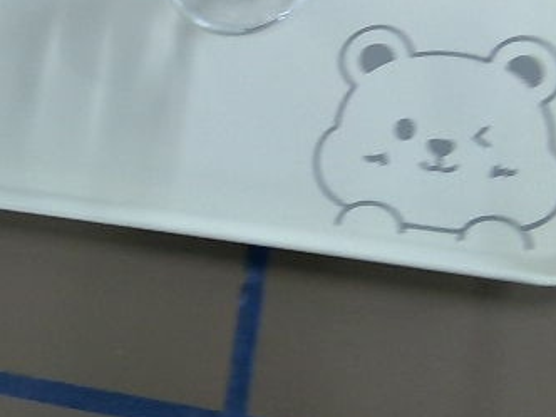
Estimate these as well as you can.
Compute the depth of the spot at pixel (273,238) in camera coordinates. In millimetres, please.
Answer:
Maybe 325 millimetres.
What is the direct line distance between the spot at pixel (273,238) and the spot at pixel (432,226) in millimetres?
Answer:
They're about 66 millimetres apart.
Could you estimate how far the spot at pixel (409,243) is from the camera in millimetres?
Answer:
The spot at pixel (409,243) sits about 328 millimetres away.
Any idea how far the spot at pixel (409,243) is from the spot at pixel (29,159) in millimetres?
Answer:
~174 millimetres
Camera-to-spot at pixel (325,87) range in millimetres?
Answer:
Looks like 343 millimetres.
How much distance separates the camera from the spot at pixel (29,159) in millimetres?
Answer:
Roughly 349 millimetres.
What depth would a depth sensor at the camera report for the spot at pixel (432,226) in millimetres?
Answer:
The depth is 329 millimetres.
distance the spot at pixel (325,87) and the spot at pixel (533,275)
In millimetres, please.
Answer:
About 115 millimetres, straight-line.
